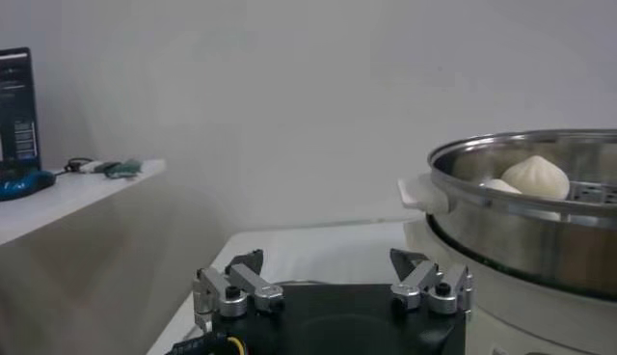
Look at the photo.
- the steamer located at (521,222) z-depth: 9.7 inches
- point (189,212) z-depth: 30.7 inches
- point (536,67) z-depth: 24.1 inches
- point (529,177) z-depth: 15.4 inches
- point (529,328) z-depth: 10.7 inches
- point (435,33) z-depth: 24.1 inches
